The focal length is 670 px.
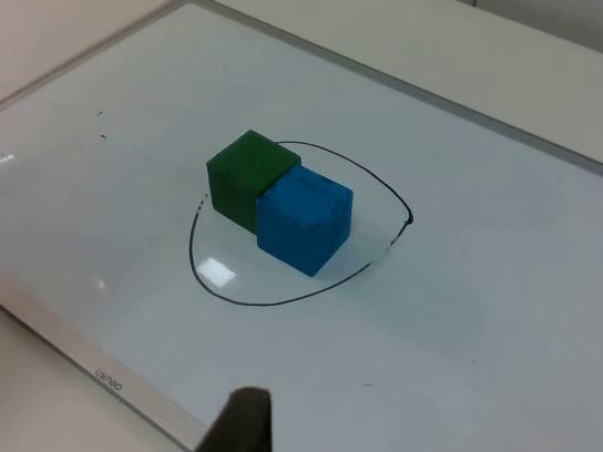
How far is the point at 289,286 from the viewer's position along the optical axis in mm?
476

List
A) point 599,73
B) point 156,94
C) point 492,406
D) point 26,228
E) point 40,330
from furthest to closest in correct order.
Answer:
point 599,73 → point 156,94 → point 26,228 → point 40,330 → point 492,406

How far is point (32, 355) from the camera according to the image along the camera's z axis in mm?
433

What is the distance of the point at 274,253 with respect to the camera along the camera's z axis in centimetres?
49.0

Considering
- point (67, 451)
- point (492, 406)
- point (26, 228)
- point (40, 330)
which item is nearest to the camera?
point (67, 451)

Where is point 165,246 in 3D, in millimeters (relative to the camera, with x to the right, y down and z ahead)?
(-100, 15, 497)

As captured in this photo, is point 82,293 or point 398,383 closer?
point 398,383

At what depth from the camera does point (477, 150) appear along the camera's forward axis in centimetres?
58.8

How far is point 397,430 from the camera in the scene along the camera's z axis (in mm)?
404

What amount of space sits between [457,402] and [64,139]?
0.38 m

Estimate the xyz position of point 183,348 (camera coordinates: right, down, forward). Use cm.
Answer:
(-7.7, 8.0, 43.7)

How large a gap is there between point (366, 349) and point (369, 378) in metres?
0.02

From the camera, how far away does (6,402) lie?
1.342 ft

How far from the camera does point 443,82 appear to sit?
0.66m

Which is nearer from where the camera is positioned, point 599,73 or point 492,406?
point 492,406

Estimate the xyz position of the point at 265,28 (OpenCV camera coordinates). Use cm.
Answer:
(-3.7, -20.4, 70.9)

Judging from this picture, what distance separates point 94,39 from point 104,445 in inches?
17.14

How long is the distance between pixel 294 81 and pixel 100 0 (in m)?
0.25

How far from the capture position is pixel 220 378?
0.42 metres

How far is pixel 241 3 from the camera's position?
74.4 cm

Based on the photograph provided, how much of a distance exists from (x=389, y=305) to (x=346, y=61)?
0.30m

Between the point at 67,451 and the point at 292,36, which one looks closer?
the point at 67,451

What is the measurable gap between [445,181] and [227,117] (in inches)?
7.79
